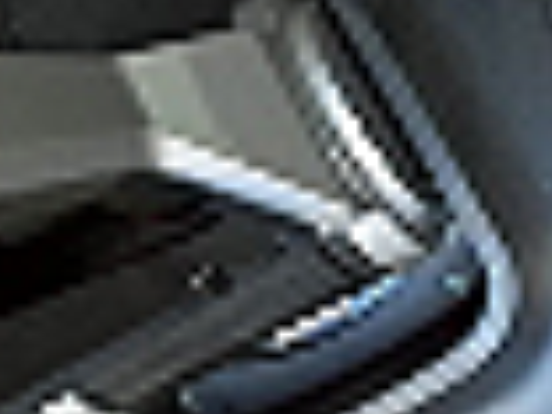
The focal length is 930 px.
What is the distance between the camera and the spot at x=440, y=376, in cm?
It's 38.0 cm away.
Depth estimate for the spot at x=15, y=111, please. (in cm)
I'd say 21.0 cm.
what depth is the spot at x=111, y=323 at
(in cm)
It's roughly 21.2 cm from the lens.
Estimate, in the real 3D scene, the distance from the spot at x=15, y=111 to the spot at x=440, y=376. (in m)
Somewhere around 0.230 m.
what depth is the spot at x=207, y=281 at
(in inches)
I'd estimate 10.3 in.
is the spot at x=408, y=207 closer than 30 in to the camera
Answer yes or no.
yes
